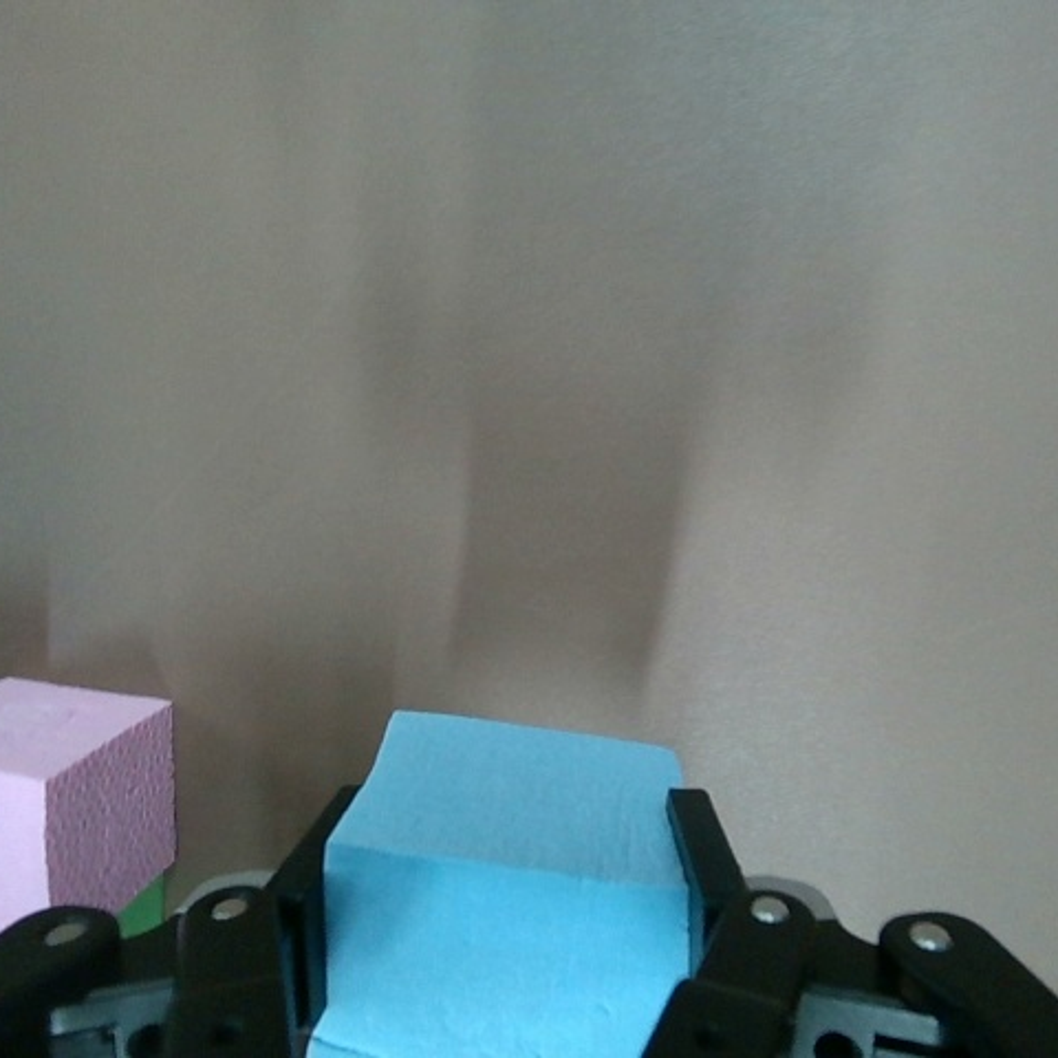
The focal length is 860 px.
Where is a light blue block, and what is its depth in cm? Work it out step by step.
Position in the image: (508, 891)
Edge pixels: (328, 882), (686, 907)
Apparent size = √((686 − 328)² + (907 − 882)²) = 359 px
Physical size ≈ 5.2 cm
Distance from the camera = focal length × physical size / apparent size = 860 × 5.2 / 359 = 12.5 cm
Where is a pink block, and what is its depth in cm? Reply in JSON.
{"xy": [23, 799], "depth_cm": 23.3}
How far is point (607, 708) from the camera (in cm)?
26.8
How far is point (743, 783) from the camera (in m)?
0.266
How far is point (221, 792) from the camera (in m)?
0.293
